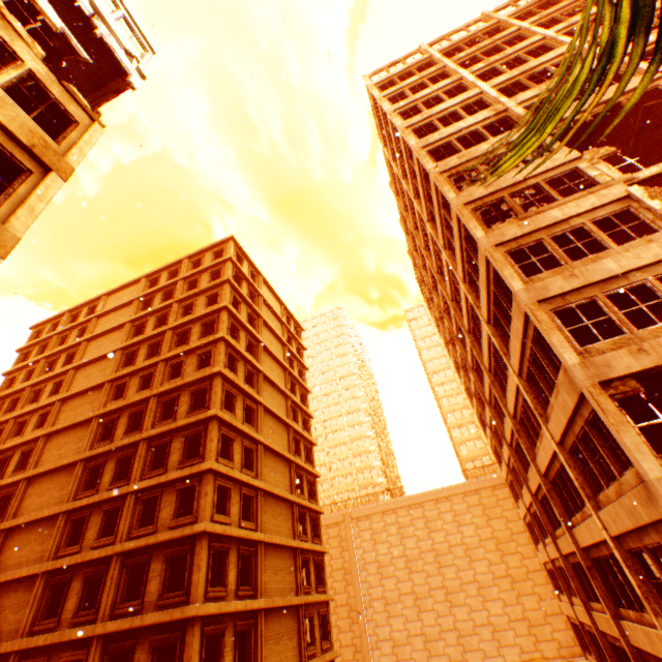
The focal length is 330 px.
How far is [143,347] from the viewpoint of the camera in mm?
26703

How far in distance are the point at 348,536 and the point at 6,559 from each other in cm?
4029

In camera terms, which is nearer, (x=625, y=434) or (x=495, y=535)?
(x=625, y=434)

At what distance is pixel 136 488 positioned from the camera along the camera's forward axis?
18438mm

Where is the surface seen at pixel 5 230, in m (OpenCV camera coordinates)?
(-6.15, -1.91, 6.25)

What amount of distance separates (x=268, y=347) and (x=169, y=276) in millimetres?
12125

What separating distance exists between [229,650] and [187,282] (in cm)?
2531

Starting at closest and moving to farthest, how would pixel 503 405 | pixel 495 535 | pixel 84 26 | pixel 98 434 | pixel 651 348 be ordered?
pixel 651 348 → pixel 84 26 → pixel 503 405 → pixel 98 434 → pixel 495 535

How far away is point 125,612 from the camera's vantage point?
15.2 metres

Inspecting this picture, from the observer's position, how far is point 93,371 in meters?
27.3

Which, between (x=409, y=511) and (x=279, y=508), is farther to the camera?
(x=409, y=511)

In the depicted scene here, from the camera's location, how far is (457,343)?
89.1 feet

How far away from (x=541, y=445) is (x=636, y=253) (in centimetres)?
844

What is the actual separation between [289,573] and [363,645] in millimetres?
31611

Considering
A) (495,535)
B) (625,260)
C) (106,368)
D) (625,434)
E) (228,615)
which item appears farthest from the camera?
(495,535)

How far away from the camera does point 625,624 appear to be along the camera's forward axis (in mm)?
11984

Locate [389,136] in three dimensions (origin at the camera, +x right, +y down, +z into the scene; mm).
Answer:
(4524, -15095, 25625)

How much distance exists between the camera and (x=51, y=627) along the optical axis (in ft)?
52.8

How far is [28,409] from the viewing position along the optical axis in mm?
27016

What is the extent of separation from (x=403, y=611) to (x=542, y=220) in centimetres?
4972

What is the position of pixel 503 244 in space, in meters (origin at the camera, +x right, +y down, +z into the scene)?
(6.48, -3.25, 12.45)

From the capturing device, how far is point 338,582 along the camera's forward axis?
46.4 metres

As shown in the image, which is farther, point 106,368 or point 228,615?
point 106,368
